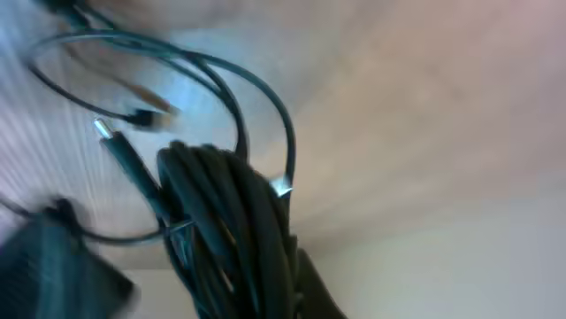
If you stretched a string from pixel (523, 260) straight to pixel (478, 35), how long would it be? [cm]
39.5 centimetres
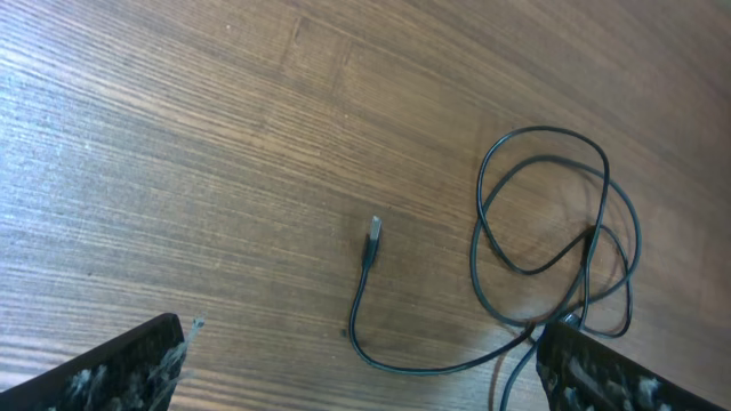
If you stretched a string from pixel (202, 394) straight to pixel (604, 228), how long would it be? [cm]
35.1 centimetres
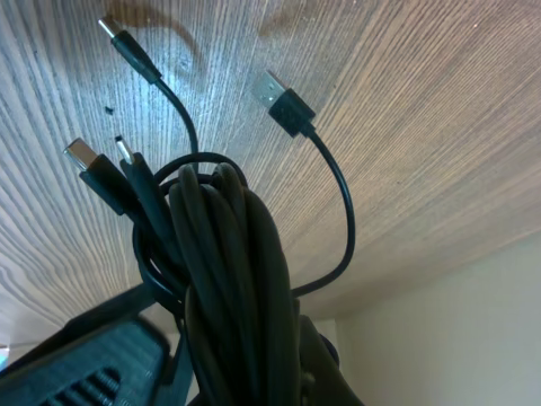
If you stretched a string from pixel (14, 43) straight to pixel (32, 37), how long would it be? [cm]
0.8 centimetres
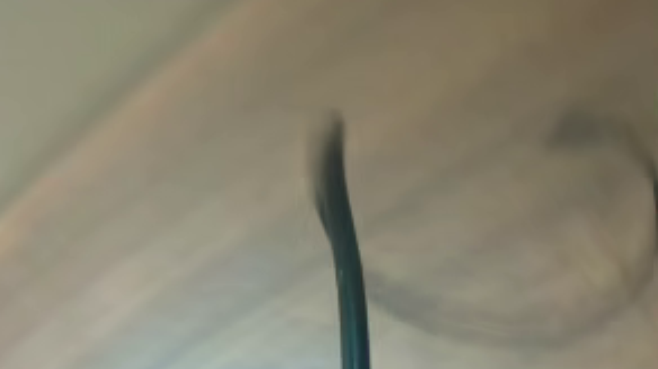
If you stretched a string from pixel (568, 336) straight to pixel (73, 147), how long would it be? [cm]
45.3 centimetres
